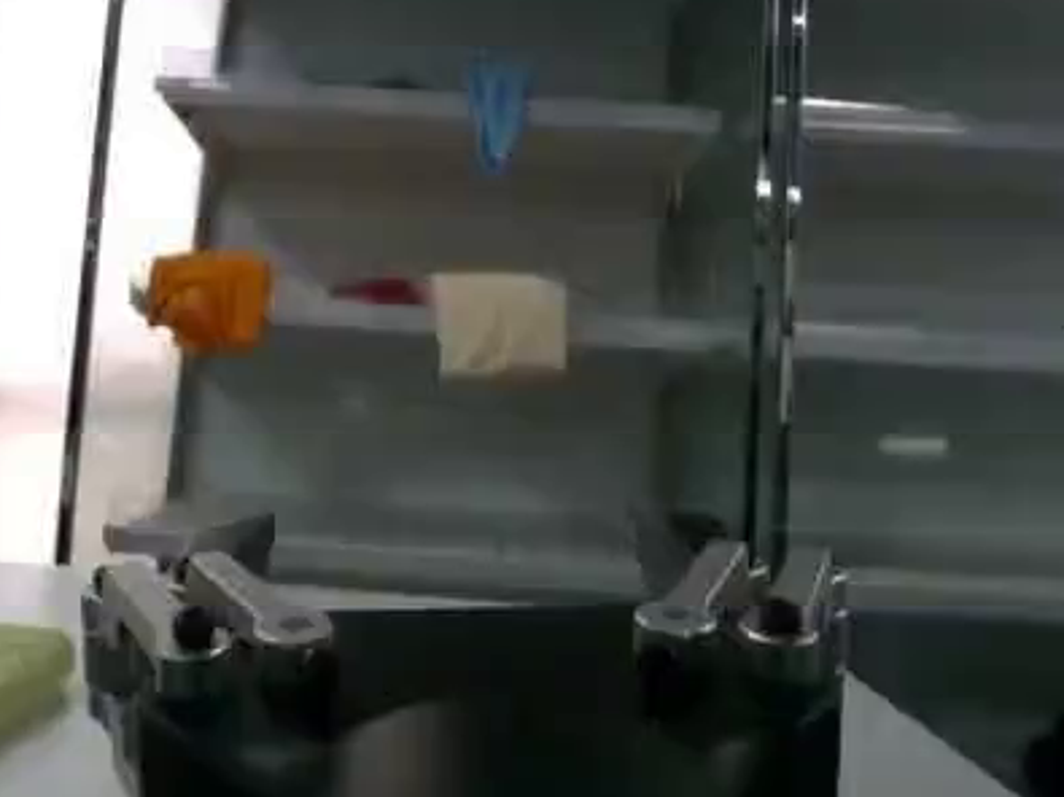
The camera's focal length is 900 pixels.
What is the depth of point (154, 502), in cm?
159.2
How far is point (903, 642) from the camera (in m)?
1.533
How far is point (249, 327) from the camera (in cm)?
133.5
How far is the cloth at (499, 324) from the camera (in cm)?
132.9
